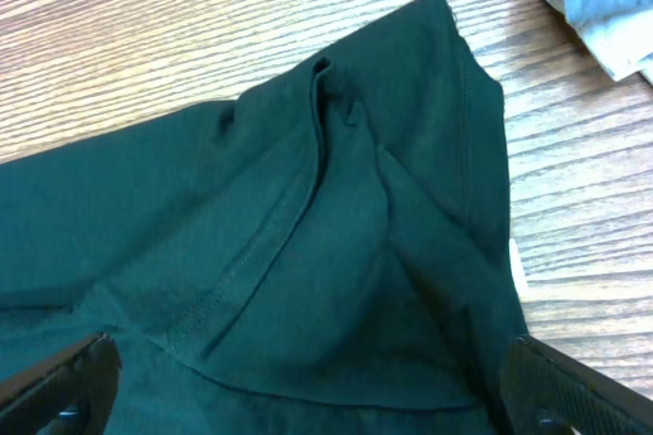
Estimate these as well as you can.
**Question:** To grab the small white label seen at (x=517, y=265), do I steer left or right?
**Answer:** right

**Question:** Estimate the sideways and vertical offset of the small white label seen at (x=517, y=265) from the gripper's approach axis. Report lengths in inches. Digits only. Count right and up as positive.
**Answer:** [4.0, -1.5]

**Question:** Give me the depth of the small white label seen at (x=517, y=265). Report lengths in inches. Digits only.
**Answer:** 7.8

